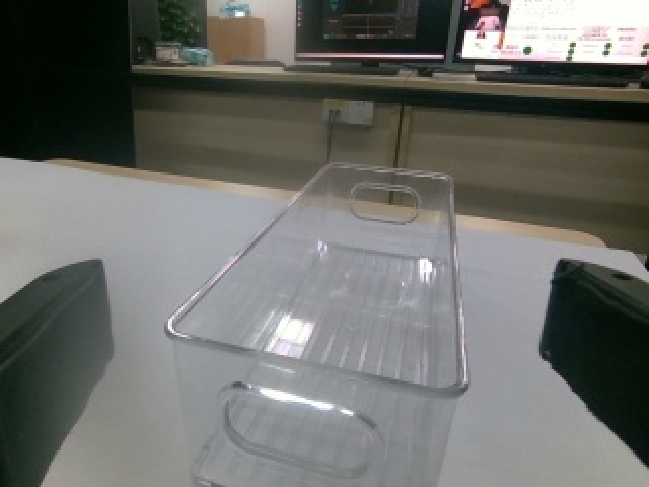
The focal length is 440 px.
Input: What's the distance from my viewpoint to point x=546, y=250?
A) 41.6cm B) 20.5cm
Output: A
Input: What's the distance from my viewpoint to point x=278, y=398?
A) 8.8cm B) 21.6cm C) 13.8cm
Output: C
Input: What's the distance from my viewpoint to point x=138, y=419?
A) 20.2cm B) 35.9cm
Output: A
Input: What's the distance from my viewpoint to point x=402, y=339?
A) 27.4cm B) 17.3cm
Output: A
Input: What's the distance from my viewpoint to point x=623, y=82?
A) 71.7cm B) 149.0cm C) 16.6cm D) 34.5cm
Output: B
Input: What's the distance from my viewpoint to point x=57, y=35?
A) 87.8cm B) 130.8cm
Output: B
